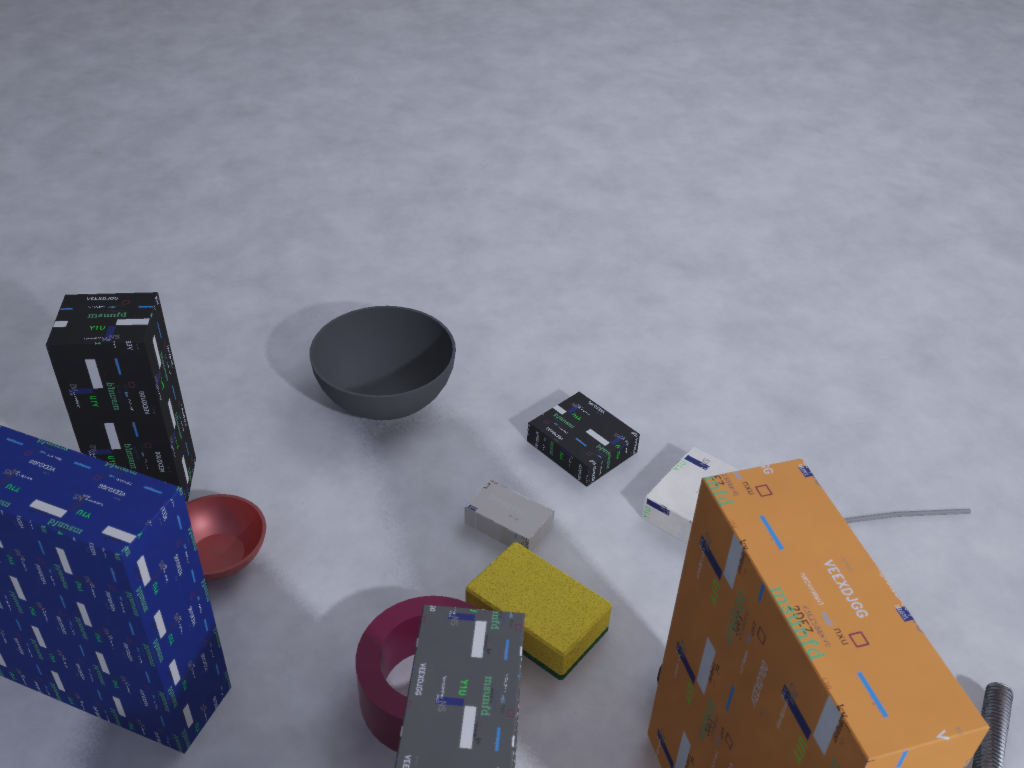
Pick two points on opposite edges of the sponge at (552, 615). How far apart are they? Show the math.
Actual size ≈ 10.5 cm
Edge pixels: (493, 561), (589, 649)
Size in pixels = √((589 - 493)² + (649 - 561)²) = 130 px
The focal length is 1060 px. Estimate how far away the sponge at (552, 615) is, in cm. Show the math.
Distance = focal length · actual size / size in pixels = 1060 · 10.5 / 130 = 85.6 cm
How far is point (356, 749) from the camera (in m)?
0.777
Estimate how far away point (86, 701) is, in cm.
78.0
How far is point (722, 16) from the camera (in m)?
1.859
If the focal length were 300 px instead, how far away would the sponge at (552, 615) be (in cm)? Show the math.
Distance = focal length · actual size / size in pixels = 300 · 10.5 / 130 = 24.2 cm
